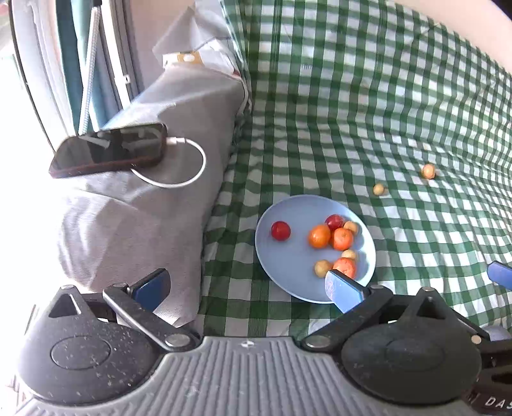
- In the camera's view, which way would the red round fruit at [280, 230] need to slide to line up with the phone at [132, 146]: right or left?
1) left
2) right
- 1
- Suppose I flip the picture like a mirror. Where does the phone land relative to the red round fruit at [280, 230]: right or left?
1) left
2) right
- 2
- If the gripper traveled in a straight line from the camera to each object, which trip would be shorter, the red round fruit at [280, 230] or the phone?
1) the phone
2) the red round fruit
- 1
- Under the convention that brightness falls off with distance from the lens in a depth image, which object shows up more brightly, the phone or the red round fruit at [280, 230]?
1) the red round fruit
2) the phone
- 2
